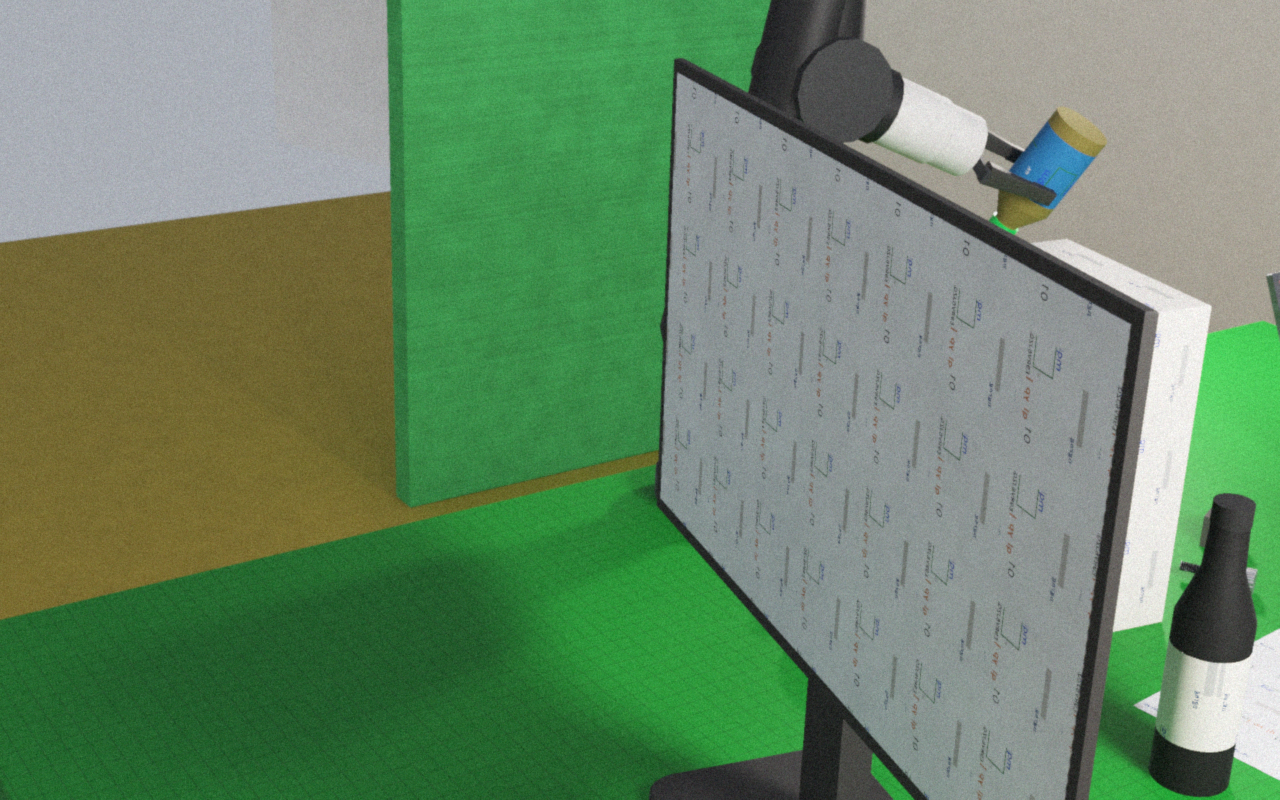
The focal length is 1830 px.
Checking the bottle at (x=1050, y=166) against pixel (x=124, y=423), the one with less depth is the bottle at (x=1050, y=166).
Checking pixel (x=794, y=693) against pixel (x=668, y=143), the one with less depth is pixel (x=794, y=693).
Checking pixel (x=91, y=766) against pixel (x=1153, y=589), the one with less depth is pixel (x=91, y=766).
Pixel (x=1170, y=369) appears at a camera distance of 1.53 m.
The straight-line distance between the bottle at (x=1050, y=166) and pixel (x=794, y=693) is 0.63 m.
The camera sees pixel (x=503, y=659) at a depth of 1.53 m.
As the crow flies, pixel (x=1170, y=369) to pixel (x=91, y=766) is 0.92 m.
